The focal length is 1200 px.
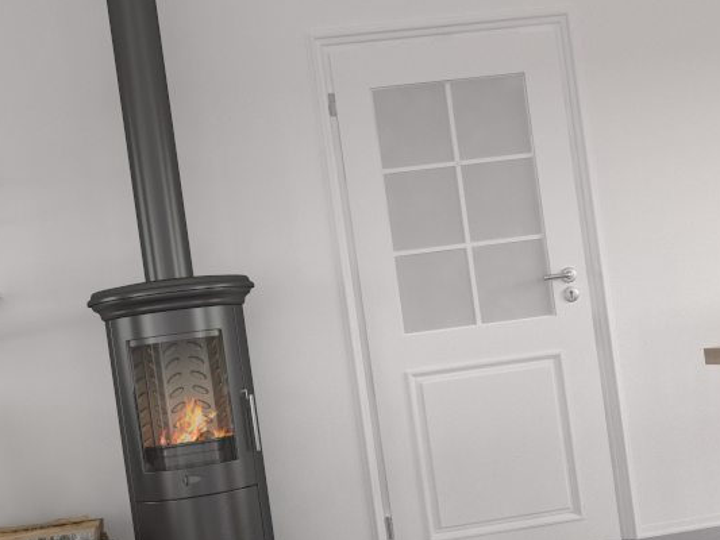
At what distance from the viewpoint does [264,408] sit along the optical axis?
4.48m

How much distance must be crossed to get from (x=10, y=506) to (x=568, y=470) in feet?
6.83

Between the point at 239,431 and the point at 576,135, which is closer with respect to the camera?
the point at 239,431

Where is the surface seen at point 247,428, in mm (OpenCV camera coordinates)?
(-372, 527, 3979)

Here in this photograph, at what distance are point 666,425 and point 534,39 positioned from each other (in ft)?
5.20

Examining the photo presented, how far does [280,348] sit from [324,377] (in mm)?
197

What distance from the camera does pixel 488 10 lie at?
4.66 metres

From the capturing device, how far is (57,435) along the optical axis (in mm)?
4415

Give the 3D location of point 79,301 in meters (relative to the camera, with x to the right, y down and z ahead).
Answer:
(-1.02, 0.12, 4.46)

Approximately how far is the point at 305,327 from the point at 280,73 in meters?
0.95

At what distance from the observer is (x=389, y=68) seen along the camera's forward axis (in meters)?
4.62

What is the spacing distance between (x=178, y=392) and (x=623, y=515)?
6.06 ft

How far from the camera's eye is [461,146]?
4636mm

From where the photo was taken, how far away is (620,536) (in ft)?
14.9

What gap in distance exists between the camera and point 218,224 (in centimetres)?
452

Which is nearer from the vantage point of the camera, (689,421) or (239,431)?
(239,431)

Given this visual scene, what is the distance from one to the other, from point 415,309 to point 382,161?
0.58 meters

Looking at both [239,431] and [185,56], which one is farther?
[185,56]

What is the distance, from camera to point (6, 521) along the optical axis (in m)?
4.38

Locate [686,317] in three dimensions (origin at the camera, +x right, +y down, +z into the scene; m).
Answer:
(1.28, 0.19, 4.63)

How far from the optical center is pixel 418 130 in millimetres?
4628
